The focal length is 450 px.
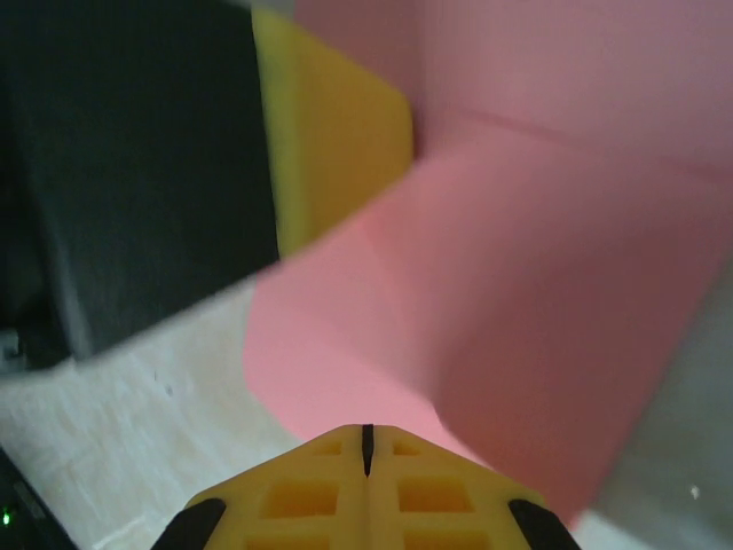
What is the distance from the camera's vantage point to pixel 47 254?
0.199 feet

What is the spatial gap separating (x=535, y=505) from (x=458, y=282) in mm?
47

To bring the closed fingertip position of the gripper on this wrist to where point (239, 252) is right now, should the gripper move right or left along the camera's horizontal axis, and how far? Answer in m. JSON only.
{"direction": "left", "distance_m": 0.019}

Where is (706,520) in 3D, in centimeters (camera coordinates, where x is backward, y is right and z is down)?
(-7.8, 5.9, 4.2)

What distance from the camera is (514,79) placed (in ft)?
0.269

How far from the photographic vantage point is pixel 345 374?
122 mm

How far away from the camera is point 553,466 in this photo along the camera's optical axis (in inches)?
3.63

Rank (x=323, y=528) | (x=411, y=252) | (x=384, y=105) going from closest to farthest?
(x=323, y=528) → (x=384, y=105) → (x=411, y=252)

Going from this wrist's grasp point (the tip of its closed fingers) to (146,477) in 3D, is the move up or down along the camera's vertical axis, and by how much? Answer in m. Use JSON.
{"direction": "down", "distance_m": 0.058}

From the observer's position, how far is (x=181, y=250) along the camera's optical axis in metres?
0.064

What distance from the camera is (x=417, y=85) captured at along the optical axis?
0.093 meters

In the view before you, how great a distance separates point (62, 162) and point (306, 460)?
5.7cm

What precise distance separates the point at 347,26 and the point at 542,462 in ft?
0.339

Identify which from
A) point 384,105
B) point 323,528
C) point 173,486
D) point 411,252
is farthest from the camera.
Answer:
point 173,486

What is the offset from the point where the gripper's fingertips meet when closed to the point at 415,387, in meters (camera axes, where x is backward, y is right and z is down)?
(-0.016, 0.011, -0.009)

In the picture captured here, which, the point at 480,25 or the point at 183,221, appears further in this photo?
the point at 480,25

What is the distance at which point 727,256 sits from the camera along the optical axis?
0.069 metres

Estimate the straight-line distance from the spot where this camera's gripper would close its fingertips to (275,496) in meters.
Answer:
0.028

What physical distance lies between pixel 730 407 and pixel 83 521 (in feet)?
1.112

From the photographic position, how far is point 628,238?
0.076 m

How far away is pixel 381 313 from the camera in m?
0.110

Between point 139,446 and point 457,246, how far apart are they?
188mm

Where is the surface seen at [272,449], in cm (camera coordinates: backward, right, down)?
(-14.8, -3.1, 5.6)

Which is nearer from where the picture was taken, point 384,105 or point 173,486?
point 384,105

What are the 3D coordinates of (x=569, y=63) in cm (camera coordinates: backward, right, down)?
(-7.6, 3.5, -3.7)
